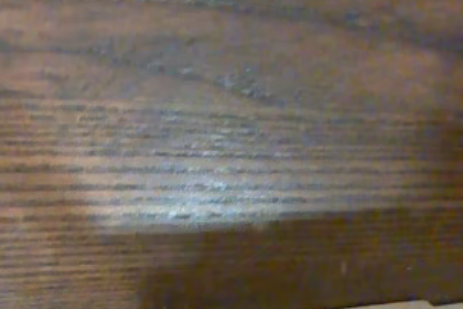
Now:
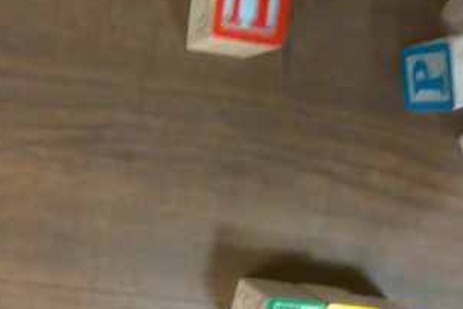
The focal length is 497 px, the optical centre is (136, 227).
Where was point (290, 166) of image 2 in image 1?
[320, 28]
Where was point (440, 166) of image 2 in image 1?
out of view
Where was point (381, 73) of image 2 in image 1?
out of view
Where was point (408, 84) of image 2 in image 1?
out of view
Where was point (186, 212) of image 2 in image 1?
[9, 208]
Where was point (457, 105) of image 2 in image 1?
out of view
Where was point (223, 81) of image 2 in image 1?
out of view
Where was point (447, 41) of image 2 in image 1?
out of view
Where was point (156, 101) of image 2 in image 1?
out of view
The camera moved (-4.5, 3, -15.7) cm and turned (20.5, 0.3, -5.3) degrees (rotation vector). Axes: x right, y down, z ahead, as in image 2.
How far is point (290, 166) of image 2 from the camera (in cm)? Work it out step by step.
Same point in image 1: (320, 28)
Lens distortion: small
With the camera's turn undone = (320, 28) rotated by (-20.5, -0.3, 5.3) degrees = (313, 232)
Disparity in y = 232 - 166 = 66 px
Pixels from centre = 232 - 227 = 5 px
Depth = (focal length * move down - pixels from centre * move ahead) / disparity = (497 * 3 - 5 * (-15.7)) / 66 = (1491 - (-78.5)) / 66 = 1569.5 / 66 = 23.8 cm
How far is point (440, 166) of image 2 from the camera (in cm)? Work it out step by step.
Same point in image 1: out of view, so can't triangulate
Depth by eye: about 25.7 cm
